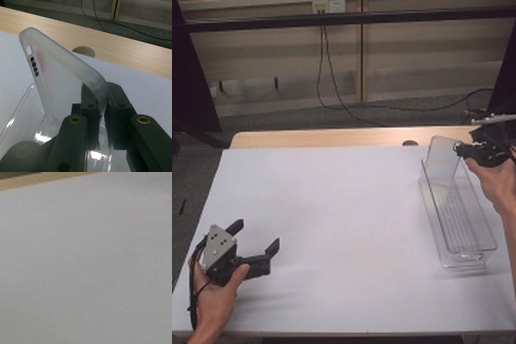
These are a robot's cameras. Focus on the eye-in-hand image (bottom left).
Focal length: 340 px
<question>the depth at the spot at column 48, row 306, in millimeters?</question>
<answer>255mm</answer>
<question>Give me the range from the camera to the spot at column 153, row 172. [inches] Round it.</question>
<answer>23in</answer>
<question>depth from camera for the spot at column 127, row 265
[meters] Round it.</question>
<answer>0.32m</answer>
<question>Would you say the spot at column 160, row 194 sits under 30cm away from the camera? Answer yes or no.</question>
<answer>No</answer>
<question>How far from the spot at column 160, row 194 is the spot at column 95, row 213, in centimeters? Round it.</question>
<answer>11cm</answer>
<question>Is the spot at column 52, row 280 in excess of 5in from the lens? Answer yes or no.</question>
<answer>Yes</answer>
